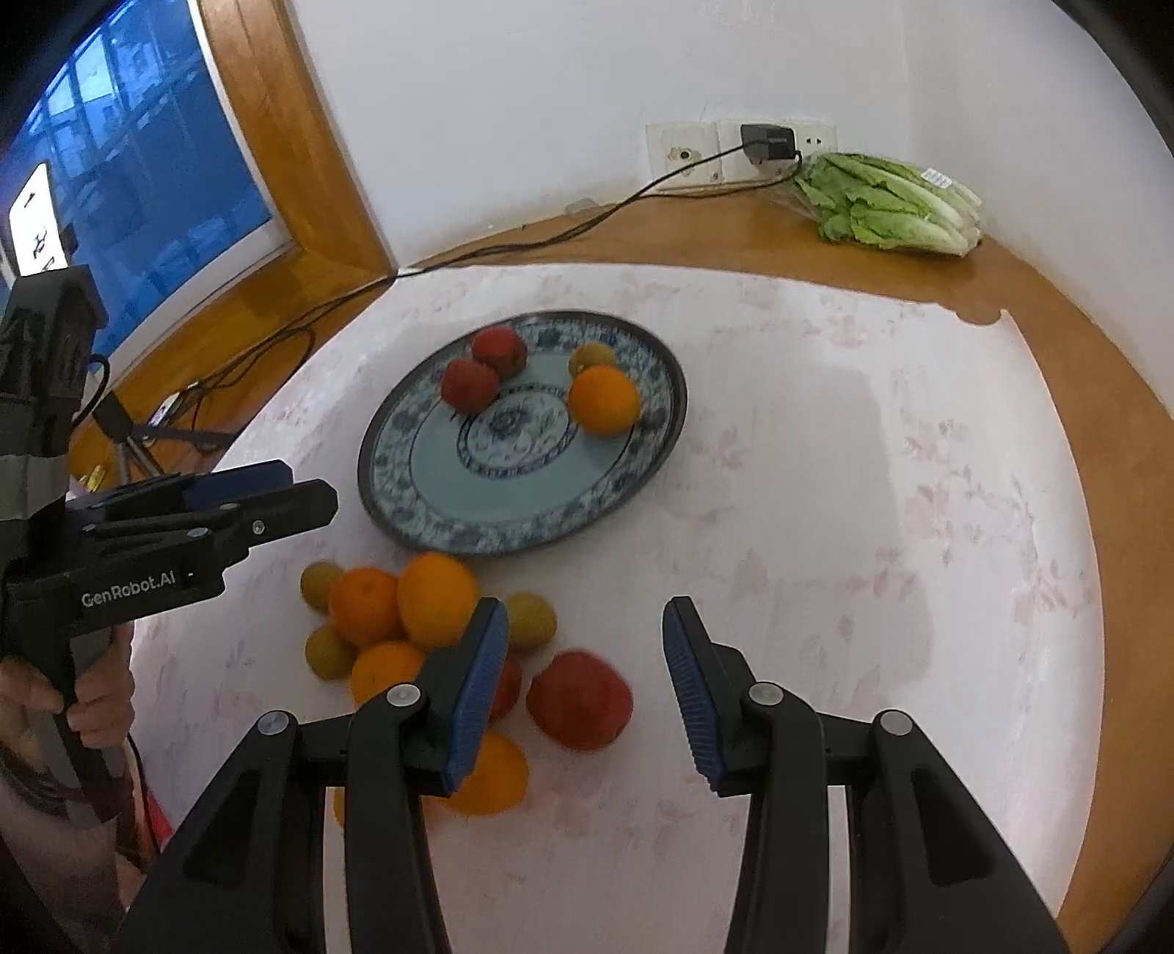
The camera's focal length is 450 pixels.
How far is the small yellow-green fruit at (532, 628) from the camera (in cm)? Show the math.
True size ≈ 2.2 cm
Endpoints: (528, 592), (535, 651)
Size in the image = √((535 − 528)² + (651 − 592)²) = 59 px
Depth = focal length × true size ÷ size in the image = 450 × 2.2 ÷ 59 = 16.8 cm
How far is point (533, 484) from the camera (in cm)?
21.0
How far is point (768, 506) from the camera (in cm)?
18.4
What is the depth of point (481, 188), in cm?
42.4
